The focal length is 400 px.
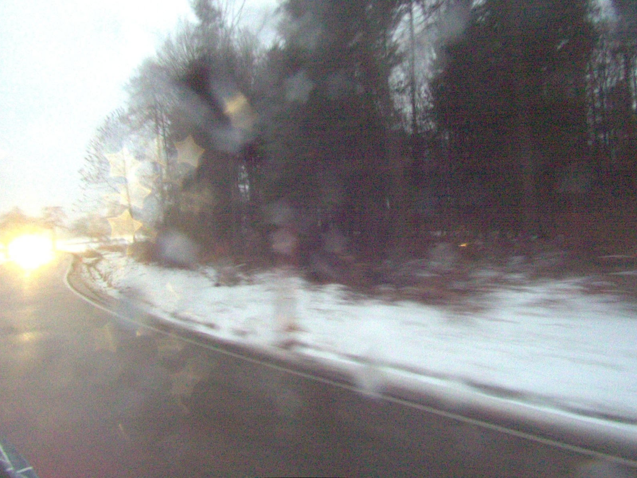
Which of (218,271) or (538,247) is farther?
(218,271)

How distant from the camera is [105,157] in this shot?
32289 mm

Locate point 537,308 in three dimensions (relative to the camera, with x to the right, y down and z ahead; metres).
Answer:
(4.31, 1.33, 7.95)

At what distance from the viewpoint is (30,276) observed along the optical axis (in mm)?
20418

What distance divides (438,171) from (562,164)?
25.5ft

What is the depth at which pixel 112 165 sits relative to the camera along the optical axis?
33.8 m

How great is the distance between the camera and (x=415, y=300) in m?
9.05

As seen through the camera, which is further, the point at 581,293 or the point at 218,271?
the point at 218,271

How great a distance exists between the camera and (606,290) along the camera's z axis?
29.2ft

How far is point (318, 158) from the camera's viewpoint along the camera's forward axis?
554 inches

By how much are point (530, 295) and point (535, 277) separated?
2680 millimetres

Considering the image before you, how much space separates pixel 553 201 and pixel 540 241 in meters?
9.73

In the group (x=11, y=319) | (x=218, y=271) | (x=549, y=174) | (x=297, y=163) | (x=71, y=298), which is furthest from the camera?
(x=549, y=174)

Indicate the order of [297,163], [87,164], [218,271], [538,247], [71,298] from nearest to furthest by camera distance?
[71,298], [297,163], [538,247], [218,271], [87,164]

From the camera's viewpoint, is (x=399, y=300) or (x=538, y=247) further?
(x=538, y=247)

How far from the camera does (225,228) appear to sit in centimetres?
2428

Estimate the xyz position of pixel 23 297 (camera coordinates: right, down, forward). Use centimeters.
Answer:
(-895, 174, 1180)

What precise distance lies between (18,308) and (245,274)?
740cm

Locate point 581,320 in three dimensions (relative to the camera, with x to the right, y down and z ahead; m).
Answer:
(4.59, 1.38, 7.10)

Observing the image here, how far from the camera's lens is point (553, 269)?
11.4 meters

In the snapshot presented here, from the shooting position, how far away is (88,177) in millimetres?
31502

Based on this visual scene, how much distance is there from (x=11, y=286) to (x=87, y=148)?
22.1m

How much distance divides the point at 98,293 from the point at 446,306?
36.3 ft
